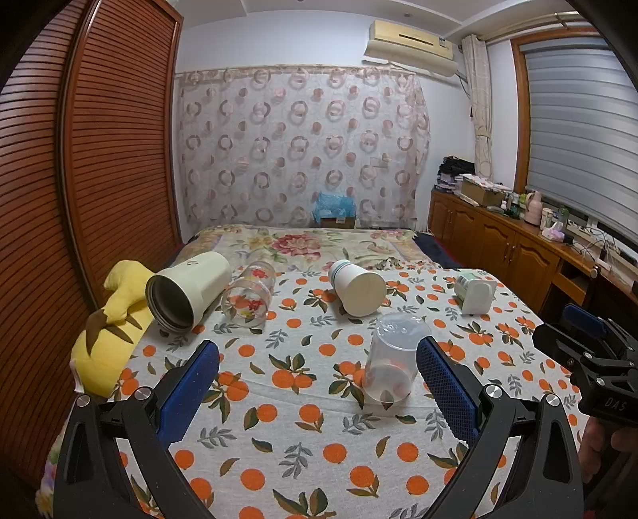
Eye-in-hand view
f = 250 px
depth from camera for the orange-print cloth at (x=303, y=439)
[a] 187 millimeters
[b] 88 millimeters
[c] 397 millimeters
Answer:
a
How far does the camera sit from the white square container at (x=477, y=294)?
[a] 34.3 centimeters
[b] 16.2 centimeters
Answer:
a
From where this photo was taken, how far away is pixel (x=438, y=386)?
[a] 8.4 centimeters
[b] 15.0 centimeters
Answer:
a
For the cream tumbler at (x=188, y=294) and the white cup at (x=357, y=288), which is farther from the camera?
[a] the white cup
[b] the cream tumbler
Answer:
a
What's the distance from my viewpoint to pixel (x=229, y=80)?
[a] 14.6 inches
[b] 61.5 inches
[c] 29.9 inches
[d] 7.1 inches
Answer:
b
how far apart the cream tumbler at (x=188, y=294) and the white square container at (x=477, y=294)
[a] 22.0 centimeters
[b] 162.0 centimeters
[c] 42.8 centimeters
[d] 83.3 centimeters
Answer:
c
